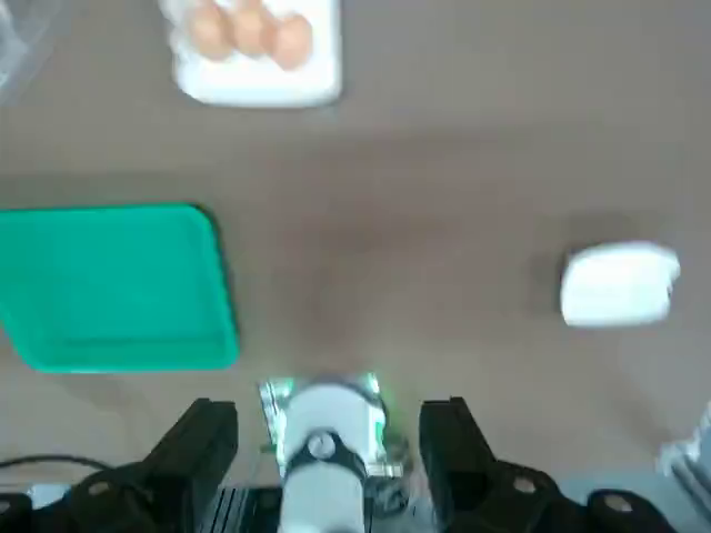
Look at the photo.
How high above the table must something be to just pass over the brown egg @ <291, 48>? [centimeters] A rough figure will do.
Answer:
Measured up from the table, the highest point of the brown egg @ <291, 48> is at 4 centimeters.
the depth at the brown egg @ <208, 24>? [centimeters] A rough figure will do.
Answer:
The brown egg @ <208, 24> appears at a camera distance of 44 centimeters.
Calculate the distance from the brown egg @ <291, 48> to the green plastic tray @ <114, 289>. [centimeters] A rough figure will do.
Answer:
As the crow flies, the brown egg @ <291, 48> to the green plastic tray @ <114, 289> is 42 centimeters.
